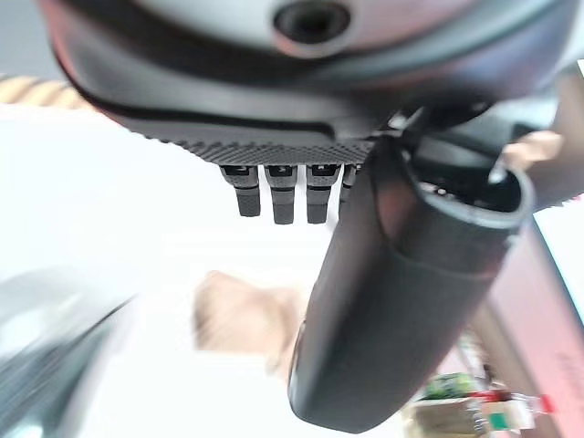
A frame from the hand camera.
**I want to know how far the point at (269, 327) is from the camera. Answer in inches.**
13.8 inches

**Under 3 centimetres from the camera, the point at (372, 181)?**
No

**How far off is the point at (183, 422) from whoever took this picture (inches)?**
9.0 inches

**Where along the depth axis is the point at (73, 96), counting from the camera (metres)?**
0.689 metres

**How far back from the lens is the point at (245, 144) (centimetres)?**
7.0 centimetres

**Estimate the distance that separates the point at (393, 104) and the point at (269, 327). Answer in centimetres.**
33.4 centimetres

